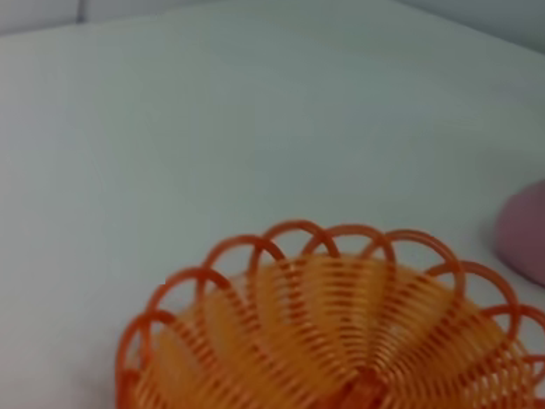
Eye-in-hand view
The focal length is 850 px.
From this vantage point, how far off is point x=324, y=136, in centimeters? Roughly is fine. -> 51 centimeters
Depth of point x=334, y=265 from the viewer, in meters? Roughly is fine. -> 0.34 meters
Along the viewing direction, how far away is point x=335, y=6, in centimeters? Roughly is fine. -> 78 centimeters
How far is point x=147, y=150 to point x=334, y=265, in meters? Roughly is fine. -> 0.15 meters
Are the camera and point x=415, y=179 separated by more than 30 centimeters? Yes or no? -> yes
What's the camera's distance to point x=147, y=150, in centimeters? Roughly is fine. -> 44 centimeters
